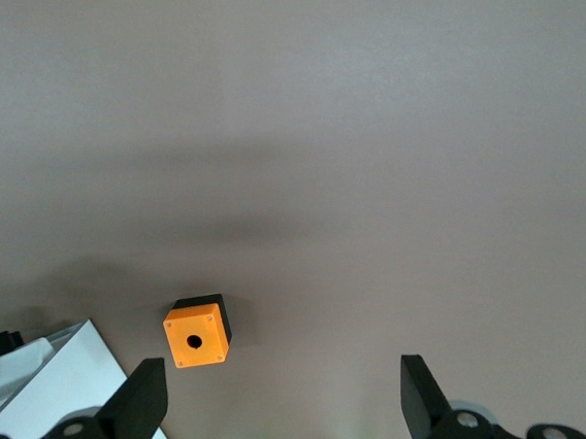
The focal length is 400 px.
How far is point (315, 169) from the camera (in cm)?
55.7
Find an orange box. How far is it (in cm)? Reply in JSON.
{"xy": [196, 324], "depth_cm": 54.9}
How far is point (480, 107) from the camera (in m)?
0.536
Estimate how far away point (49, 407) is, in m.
0.482
